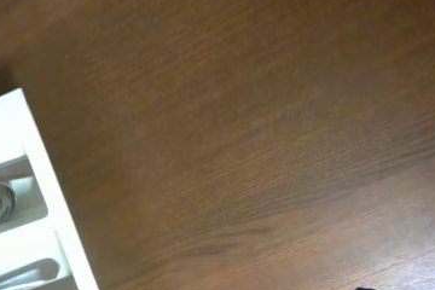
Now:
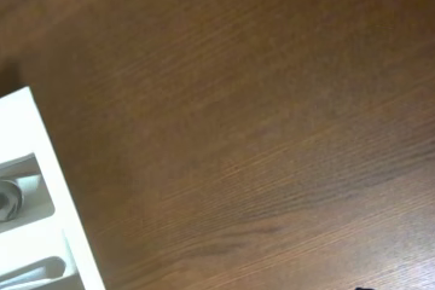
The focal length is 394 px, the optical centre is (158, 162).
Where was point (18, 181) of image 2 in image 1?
[11, 183]
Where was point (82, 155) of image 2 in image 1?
[75, 156]
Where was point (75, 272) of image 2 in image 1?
[69, 274]
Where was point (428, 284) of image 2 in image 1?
[419, 282]
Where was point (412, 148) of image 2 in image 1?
[403, 147]
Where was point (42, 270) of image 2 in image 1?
[36, 272]
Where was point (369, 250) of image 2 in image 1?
[361, 249]
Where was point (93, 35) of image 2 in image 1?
[86, 36]
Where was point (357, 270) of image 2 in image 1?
[349, 269]
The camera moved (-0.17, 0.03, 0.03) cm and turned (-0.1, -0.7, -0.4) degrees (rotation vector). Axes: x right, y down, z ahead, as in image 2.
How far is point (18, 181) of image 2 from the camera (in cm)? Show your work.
In image 1: (11, 183)
Lens distortion: small
Without the rotation = (11, 183) rotated by (0.1, 0.7, 0.4) degrees = (16, 181)
Shift in x = 16 - 18 = -2 px, too small to triangulate
Depth by eye ≈ 39.2 cm
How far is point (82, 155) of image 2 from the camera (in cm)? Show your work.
In image 1: (75, 156)
Lens distortion: small
Without the rotation = (75, 156) rotated by (0.1, 0.7, 0.4) degrees = (80, 155)
Shift in x = 80 - 82 = -2 px, too small to triangulate
Depth by eye ≈ 39.4 cm
